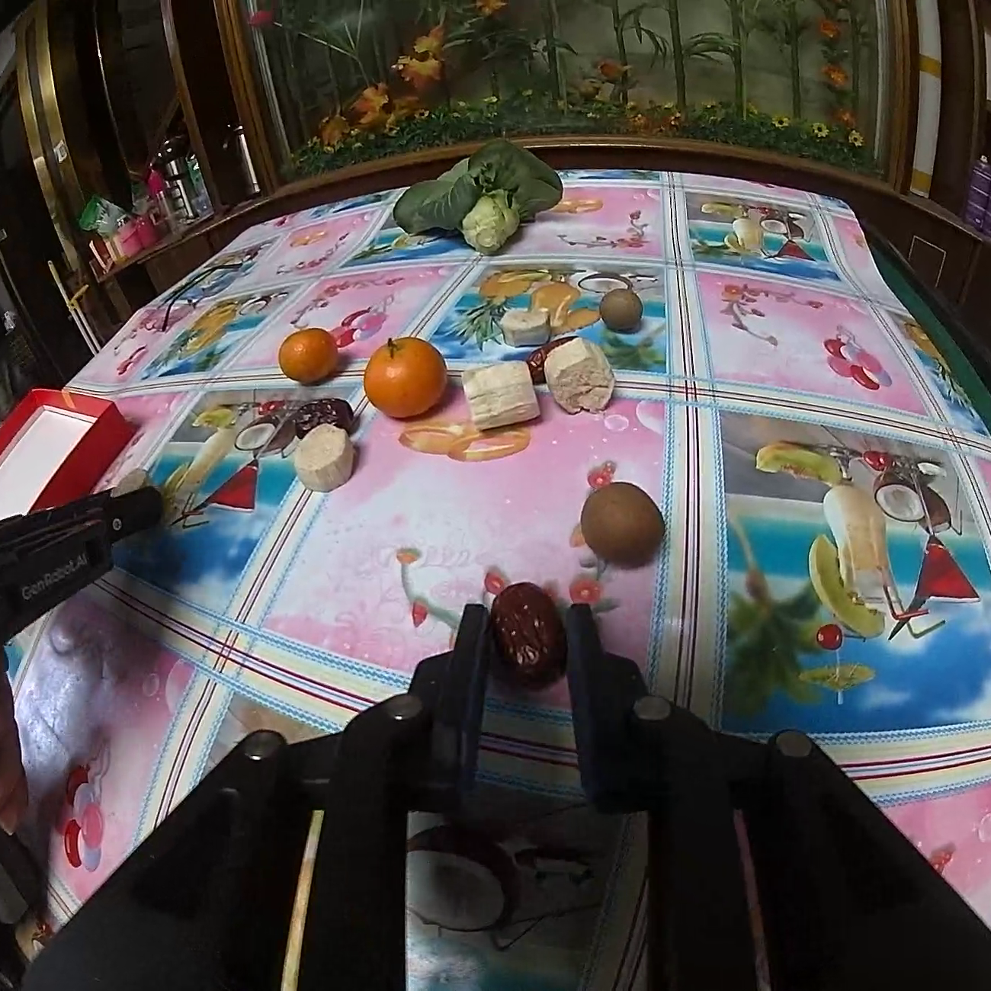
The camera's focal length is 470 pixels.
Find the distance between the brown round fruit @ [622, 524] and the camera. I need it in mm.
Roughly 129 mm.
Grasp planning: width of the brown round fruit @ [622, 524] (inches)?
Maybe 1 in.
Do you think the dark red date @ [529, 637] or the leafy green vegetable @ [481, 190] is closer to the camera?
The dark red date is closest.
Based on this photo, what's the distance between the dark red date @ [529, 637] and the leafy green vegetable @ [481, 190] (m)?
My estimate is 0.33 m.
